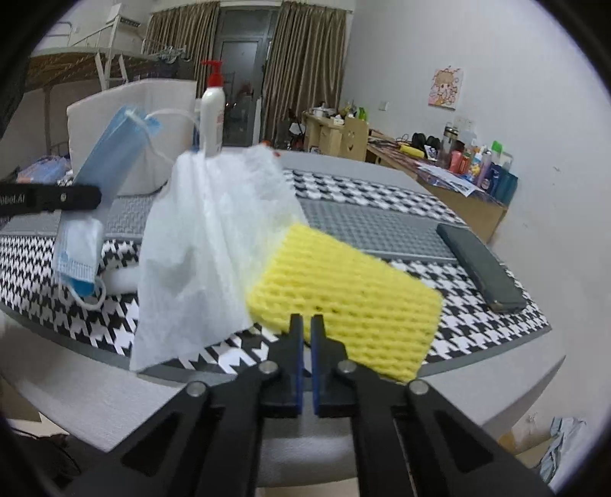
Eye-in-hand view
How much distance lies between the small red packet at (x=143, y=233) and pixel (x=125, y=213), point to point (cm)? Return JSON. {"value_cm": null}
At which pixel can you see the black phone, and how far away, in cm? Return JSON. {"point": [481, 264], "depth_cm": 22}
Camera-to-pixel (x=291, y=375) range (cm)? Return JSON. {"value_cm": 8}
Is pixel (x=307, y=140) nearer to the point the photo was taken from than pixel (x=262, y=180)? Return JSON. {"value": false}
